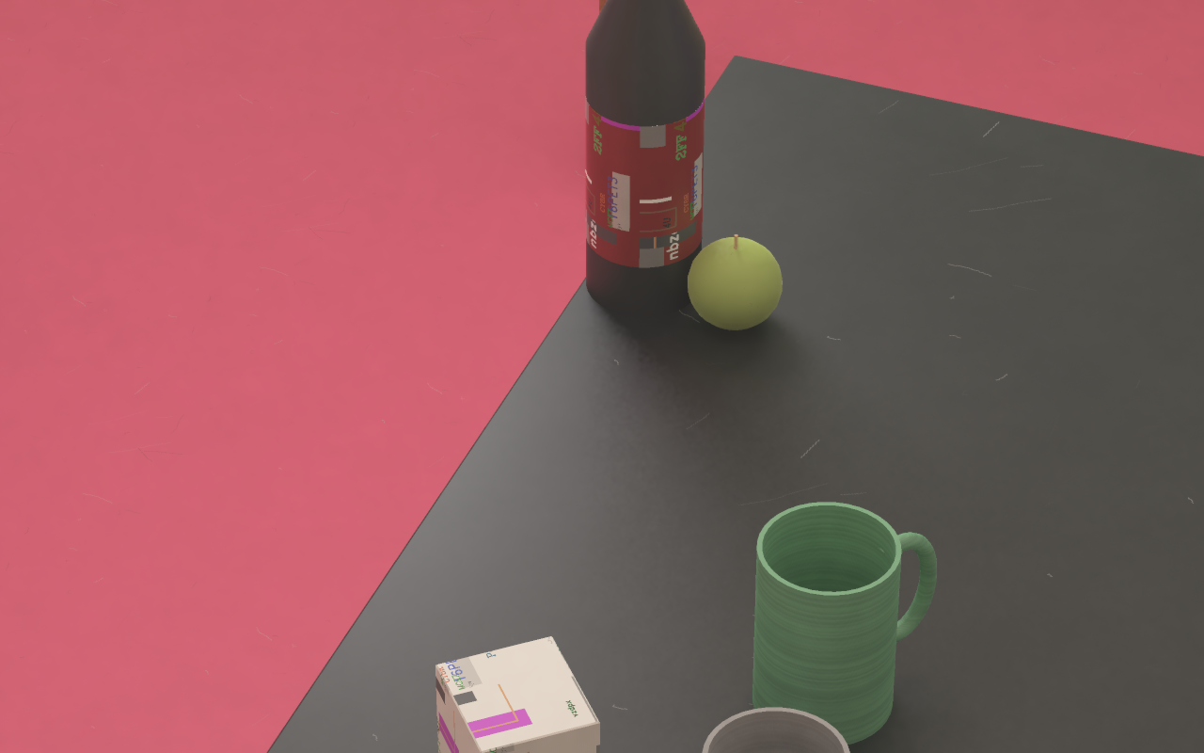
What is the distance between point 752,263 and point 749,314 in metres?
0.033

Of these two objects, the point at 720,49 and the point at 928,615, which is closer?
the point at 928,615

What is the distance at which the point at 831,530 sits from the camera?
92.63 inches

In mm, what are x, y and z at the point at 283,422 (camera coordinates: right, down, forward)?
(-303, 43, 3900)

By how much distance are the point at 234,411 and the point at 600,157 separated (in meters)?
1.358

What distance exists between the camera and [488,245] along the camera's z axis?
4.126 meters

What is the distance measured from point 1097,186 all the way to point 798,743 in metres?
0.681

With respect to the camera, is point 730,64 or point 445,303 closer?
point 730,64

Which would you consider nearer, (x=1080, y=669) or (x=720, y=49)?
(x=1080, y=669)

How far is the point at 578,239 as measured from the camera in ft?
13.562

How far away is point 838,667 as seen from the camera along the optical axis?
2313 millimetres

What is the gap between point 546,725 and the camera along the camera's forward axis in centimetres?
217.5

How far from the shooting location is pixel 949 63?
438.7cm

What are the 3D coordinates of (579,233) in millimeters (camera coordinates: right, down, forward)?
(-22, -144, 4141)

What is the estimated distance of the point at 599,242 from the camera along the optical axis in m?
2.653

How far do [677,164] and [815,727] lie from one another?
50.5 centimetres

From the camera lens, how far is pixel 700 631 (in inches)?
95.65
